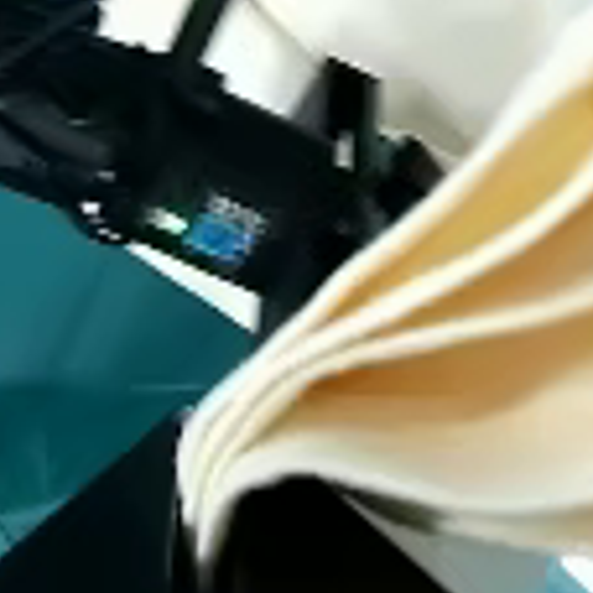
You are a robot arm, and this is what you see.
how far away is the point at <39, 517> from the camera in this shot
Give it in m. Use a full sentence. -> The point at <39, 517> sits 0.614 m from the camera.
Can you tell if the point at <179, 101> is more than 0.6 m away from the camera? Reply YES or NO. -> NO
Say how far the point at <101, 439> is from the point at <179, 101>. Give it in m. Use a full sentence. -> The point at <179, 101> lies at a distance from the point at <101, 439> of about 0.276 m.
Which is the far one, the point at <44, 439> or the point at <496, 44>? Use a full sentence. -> Seen from the camera, of the point at <44, 439> and the point at <496, 44> the further one is the point at <44, 439>.
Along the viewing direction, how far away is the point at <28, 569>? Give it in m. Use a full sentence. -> From the viewpoint of this photo, the point at <28, 569> is 0.115 m away.
